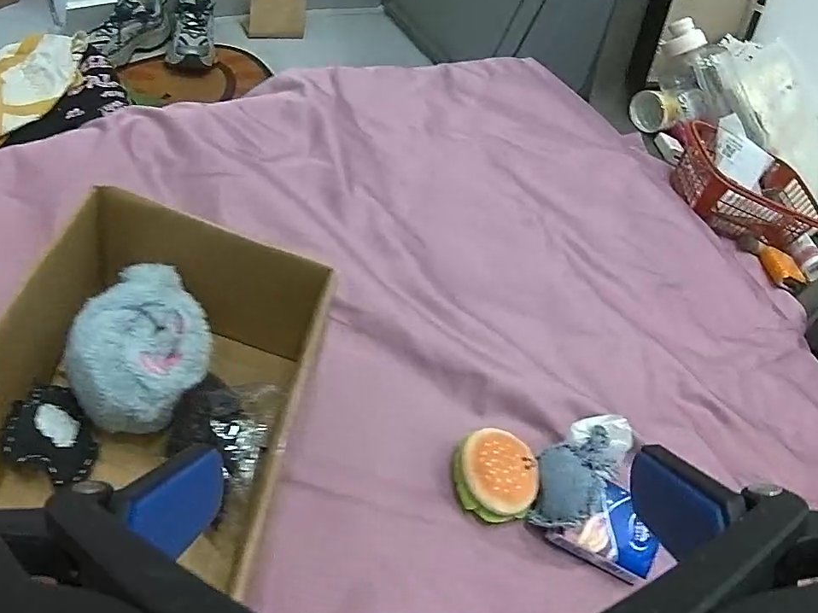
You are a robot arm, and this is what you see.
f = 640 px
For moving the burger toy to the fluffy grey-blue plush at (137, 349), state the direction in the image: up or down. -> up
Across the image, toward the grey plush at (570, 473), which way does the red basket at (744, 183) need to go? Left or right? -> left
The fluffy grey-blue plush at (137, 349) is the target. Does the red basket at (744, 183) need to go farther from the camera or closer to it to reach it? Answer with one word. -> closer
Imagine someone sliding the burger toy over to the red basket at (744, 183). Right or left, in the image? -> right
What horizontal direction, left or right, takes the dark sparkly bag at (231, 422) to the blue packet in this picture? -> right
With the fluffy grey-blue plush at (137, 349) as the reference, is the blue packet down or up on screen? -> down
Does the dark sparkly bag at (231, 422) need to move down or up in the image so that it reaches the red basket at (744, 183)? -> up
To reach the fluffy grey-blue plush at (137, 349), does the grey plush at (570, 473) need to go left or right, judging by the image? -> left
